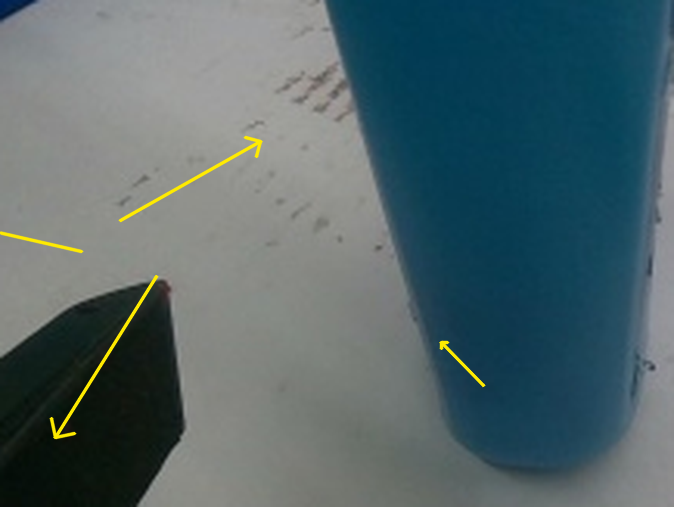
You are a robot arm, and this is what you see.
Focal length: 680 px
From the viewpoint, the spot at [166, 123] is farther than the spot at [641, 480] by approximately 156 millimeters.
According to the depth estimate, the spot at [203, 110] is 307 millimeters from the camera.
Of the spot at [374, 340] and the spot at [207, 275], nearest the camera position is the spot at [374, 340].
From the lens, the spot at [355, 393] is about 194 millimeters away.
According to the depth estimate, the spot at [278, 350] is 212 millimeters from the camera.
